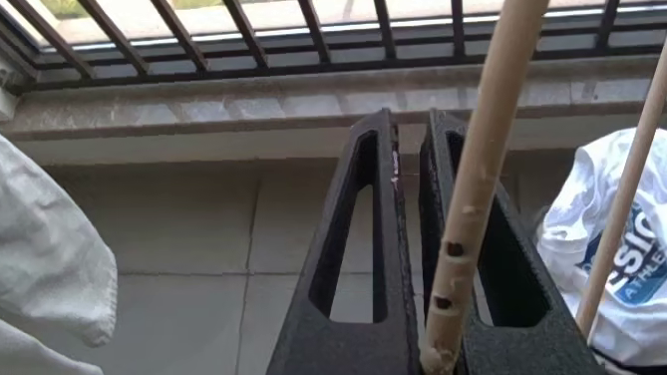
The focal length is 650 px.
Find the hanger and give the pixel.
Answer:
(509, 41)

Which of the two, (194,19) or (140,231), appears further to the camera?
(140,231)

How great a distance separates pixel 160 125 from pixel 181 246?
335 millimetres

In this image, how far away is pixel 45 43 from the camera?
1408 mm

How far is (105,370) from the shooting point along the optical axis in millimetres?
1519

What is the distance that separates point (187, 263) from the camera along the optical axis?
1567mm

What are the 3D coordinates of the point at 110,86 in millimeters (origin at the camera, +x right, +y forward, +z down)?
(-476, 1395, -218)

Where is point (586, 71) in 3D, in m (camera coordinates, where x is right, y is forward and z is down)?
(0.485, 1.223, -0.223)

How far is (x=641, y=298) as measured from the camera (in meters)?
0.951

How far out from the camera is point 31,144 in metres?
1.491

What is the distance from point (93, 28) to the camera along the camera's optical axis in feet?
4.297

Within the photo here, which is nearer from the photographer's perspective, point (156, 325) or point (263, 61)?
point (263, 61)

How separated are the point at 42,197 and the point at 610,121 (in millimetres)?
1010

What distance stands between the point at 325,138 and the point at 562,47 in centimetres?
51.3

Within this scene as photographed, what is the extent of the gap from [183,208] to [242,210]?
0.153 meters

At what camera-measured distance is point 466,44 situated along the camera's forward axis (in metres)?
1.225

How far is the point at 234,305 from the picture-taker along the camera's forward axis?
1.510 m
